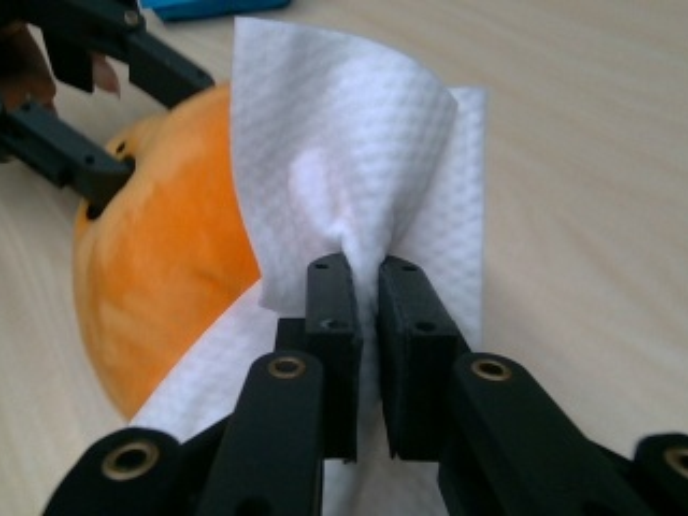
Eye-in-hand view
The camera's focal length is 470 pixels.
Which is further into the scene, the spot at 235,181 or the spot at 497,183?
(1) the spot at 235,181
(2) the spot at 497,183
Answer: 2
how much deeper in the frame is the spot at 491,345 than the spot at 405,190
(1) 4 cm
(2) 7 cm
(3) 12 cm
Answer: 2
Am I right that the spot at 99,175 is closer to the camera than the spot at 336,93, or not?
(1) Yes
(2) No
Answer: 2
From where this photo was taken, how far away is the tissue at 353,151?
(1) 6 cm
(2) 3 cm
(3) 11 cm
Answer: 3
